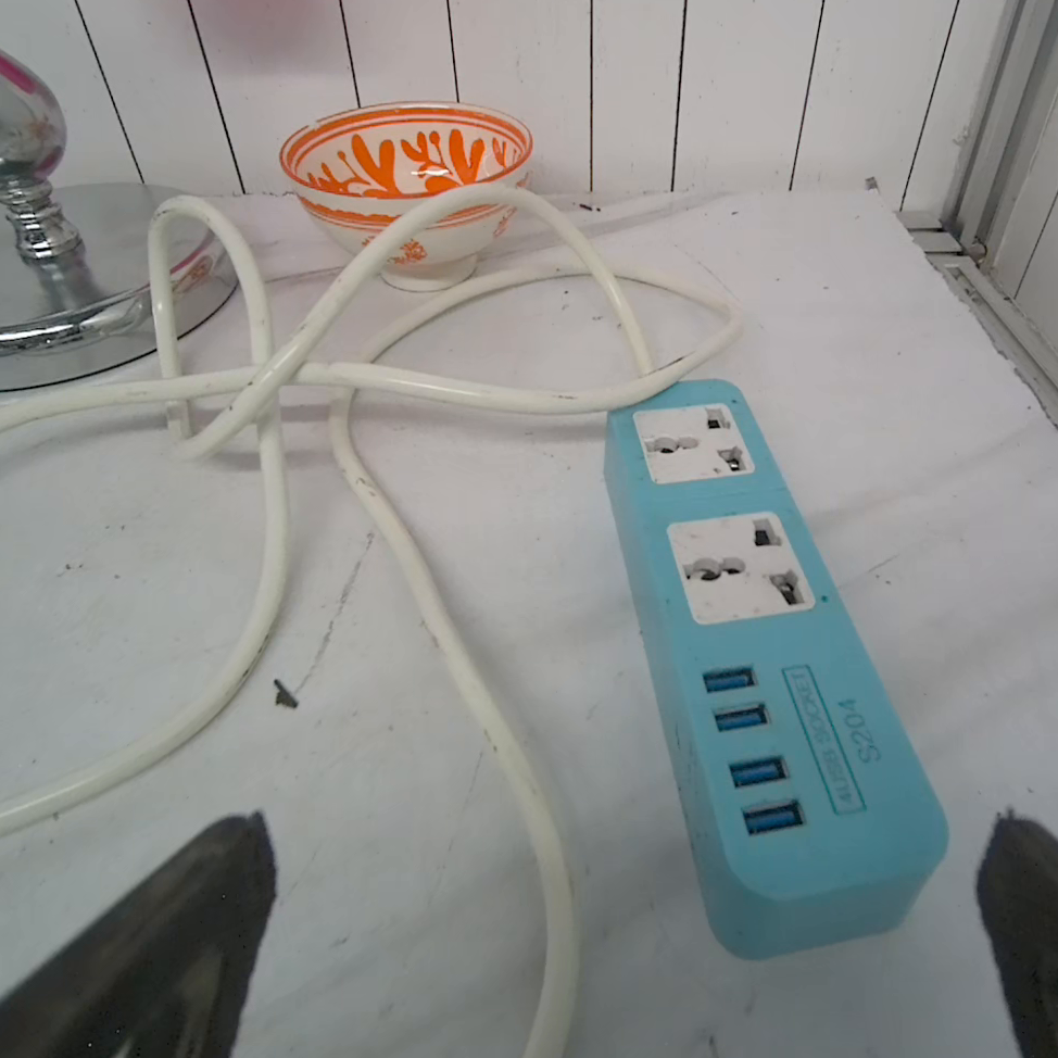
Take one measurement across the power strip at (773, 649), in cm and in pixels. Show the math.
True size ≈ 15.5 cm
Endpoints: (708, 380), (843, 940)
Size in pixels = √((843 − 708)² + (940 − 380)²) = 576 px
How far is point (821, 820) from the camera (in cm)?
14.6
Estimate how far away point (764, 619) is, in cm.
18.2
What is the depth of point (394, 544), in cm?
23.5
